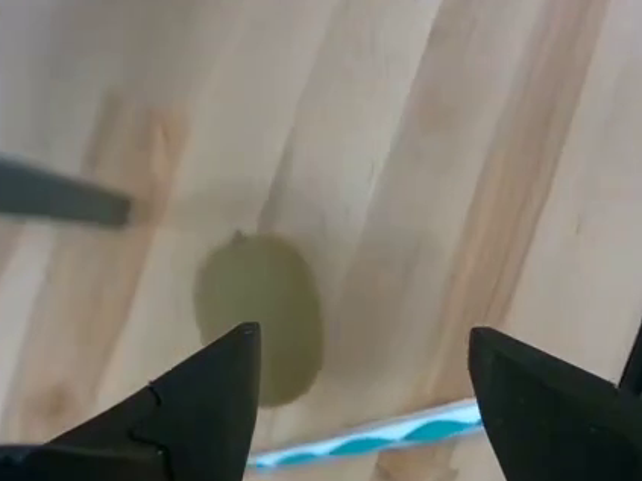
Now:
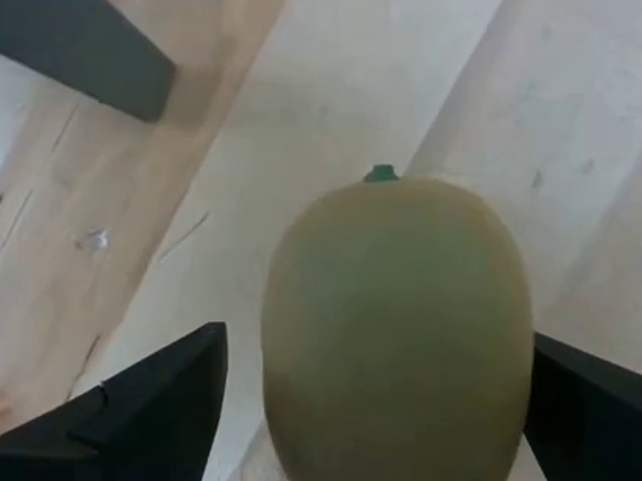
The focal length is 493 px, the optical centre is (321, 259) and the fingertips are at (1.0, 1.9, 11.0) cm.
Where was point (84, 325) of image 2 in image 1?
[99, 344]
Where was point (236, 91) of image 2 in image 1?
[163, 206]
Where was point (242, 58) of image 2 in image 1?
[163, 188]
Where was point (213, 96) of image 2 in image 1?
[152, 210]
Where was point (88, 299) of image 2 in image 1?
[100, 327]
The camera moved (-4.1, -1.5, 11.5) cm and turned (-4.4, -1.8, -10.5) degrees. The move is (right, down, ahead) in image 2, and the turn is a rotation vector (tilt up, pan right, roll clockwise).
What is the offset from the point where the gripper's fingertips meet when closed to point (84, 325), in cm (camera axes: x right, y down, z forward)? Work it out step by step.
Match in image 1: (99, 344)
Lens distortion: small
With the camera's turn undone = (99, 344) rotated by (4.4, 1.8, 10.5) degrees = (111, 265)
Parallax in y = 265 - 325 = -60 px
Pixels from centre = 265 - 259 = 6 px
Depth = (focal length · move down - pixels from centre · move ahead) / parallax = (493 · (-1.5) - 6 · 11.5) / (-60) = (-739.5 - 69) / (-60) = -808.5 / (-60) = 13.5 cm
Right of the camera = (x - centre x) · depth / focal length = (84 - 321) · 13.5 / 493 = -6.5 cm
Down from the camera = (y - centre y) · depth / focal length = (325 - 259) · 13.5 / 493 = 1.8 cm
From the fingertips = (right, down, depth) - fingertips = (-6.5, 1.8, 13.5) - (1.0, 1.9, 11.0) = (-7.5, -0.1, 2.5) cm
Would closing now pinch that exact spot? no
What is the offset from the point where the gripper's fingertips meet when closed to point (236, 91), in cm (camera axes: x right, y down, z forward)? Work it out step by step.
Match in image 1: (163, 206)
Lens distortion: small
With the camera's turn undone = (163, 206) rotated by (4.4, 1.8, 10.5) degrees = (194, 141)
Parallax in y = 141 - 91 = 50 px
Pixels from centre = 141 - 259 = -118 px
Depth = (focal length · move down - pixels from centre · move ahead) / parallax = (493 · (-1.5) - (-118) · 11.5) / 50 = (-739.5 - (-1357)) / 50 = 617.5 / 50 = 12.3 cm
Right of the camera = (x - centre x) · depth / focal length = (236 - 321) · 12.3 / 493 = -2.1 cm
Down from the camera = (y - centre y) · depth / focal length = (91 - 259) · 12.3 / 493 = -4.2 cm
From the fingertips = (right, down, depth) - fingertips = (-2.1, -4.2, 12.3) - (1.0, 1.9, 11.0) = (-3.1, -6.1, 1.3) cm
Would closing now pinch that exact spot? no
